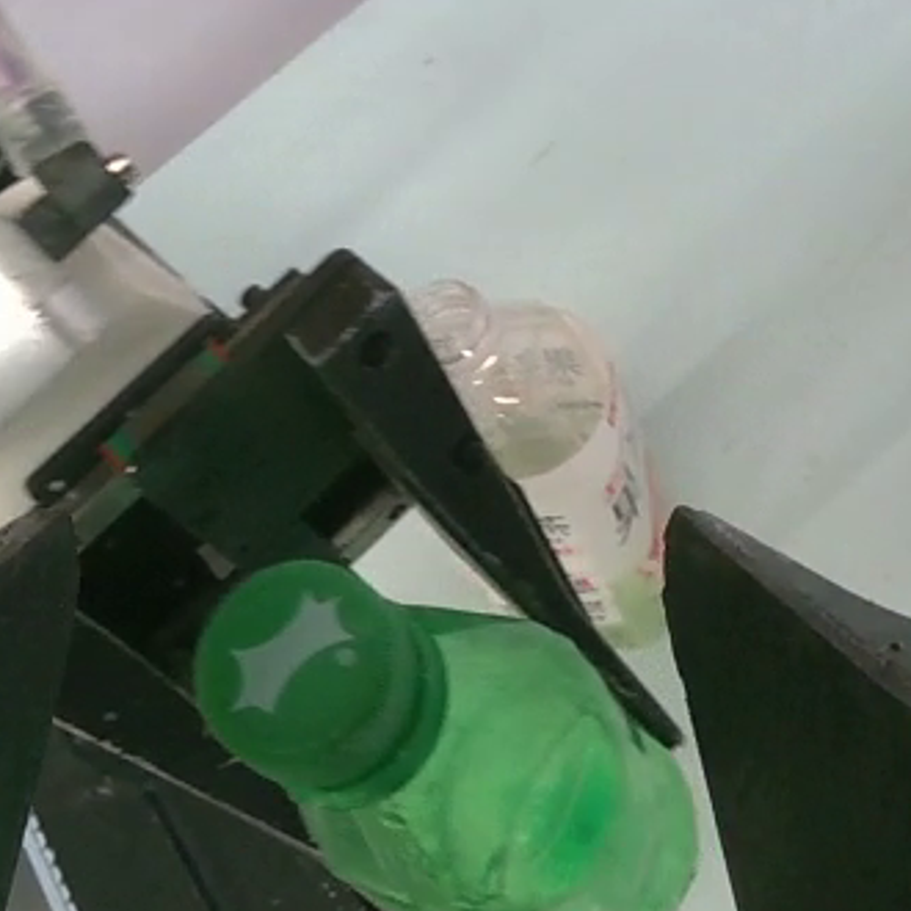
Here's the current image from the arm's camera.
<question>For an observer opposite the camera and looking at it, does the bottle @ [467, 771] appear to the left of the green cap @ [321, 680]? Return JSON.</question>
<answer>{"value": "yes"}</answer>
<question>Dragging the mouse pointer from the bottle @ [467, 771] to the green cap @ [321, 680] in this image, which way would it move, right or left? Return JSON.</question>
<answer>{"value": "left"}</answer>
